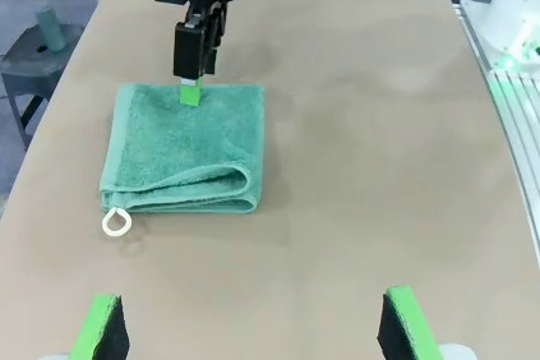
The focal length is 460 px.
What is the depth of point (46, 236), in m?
0.462
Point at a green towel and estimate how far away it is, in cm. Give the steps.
Location: (179, 157)
Edge pixels: (109, 147), (263, 149)
Apparent size = √((263 - 109)² + (149 - 147)²) = 154 px
True size ≈ 17.5 cm
Depth = focal length × true size / apparent size = 460 × 17.5 / 154 = 52.3 cm
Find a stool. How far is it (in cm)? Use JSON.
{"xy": [31, 70], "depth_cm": 131.4}
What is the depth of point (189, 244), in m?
0.456
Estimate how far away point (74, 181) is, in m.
0.503
